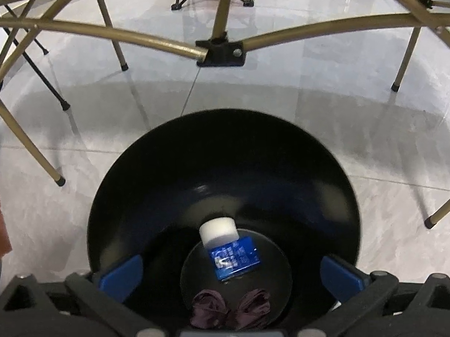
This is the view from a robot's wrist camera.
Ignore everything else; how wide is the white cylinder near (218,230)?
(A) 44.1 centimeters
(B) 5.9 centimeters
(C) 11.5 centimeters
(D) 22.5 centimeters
(B) 5.9 centimeters
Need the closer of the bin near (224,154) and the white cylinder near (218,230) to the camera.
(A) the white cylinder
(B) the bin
(B) the bin
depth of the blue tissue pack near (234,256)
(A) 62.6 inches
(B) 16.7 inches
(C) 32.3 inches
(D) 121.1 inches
(B) 16.7 inches
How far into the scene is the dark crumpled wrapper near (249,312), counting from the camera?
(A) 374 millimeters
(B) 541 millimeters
(A) 374 millimeters
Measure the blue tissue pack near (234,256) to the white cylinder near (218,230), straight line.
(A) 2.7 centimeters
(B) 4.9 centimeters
(B) 4.9 centimeters
